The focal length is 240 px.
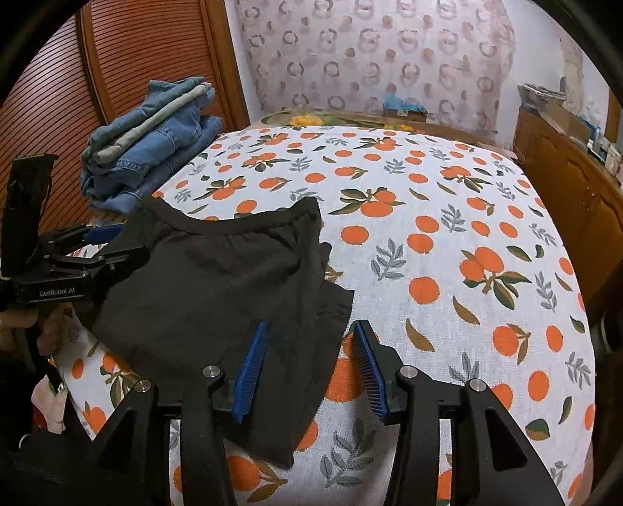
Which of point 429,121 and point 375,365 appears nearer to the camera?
point 375,365

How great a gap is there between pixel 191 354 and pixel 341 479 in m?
0.109

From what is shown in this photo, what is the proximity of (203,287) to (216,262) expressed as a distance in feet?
0.070

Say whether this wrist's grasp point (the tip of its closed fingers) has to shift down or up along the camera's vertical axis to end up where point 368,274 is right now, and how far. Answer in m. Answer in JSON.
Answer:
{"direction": "up", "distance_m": 0.033}

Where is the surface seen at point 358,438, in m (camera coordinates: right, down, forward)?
(0.024, 0.083, 0.098)

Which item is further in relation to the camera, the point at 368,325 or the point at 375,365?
the point at 368,325

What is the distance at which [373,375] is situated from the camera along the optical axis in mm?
81

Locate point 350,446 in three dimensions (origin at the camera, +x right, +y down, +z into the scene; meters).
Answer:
(0.020, 0.086, 0.097)

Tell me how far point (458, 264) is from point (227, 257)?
16.9 centimetres

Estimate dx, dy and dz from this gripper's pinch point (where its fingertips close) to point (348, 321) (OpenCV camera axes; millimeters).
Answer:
(22, -7, 10)

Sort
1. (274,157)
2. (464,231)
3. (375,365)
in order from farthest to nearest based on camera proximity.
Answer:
(274,157) → (464,231) → (375,365)

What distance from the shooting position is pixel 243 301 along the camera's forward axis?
0.490 ft

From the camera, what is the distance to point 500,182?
21.8cm

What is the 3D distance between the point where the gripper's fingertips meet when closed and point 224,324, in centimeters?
5.4

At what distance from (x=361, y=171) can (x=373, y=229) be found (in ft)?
0.302

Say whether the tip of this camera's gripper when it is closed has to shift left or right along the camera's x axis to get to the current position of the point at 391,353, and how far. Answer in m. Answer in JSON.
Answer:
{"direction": "right", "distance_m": 0.031}

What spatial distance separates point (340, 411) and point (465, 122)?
2112mm

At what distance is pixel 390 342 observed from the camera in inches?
5.11

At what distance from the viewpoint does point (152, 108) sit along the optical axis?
23.5cm

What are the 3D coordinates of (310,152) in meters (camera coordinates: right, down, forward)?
(0.002, -0.149, 0.286)

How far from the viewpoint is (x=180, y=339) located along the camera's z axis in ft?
0.442

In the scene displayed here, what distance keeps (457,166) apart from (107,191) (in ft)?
1.534

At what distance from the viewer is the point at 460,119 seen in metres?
1.364

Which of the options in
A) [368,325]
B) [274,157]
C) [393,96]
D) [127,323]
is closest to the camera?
[368,325]

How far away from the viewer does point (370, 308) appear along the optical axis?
0.477 ft

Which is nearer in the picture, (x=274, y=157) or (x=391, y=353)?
(x=391, y=353)

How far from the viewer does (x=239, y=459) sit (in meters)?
0.095
